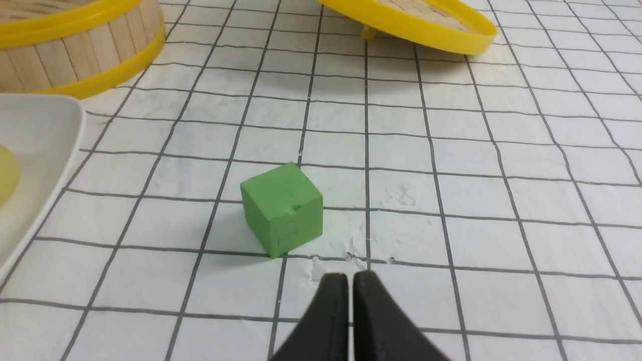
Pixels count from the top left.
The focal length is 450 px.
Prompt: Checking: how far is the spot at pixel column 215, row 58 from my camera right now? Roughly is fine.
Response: 42 centimetres

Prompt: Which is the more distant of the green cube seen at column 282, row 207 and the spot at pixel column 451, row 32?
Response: The spot at pixel column 451, row 32

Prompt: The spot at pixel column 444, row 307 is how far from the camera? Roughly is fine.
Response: 24 centimetres

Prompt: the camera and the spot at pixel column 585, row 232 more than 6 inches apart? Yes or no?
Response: Yes

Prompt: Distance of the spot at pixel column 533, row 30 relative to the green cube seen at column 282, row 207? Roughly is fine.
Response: 39 centimetres

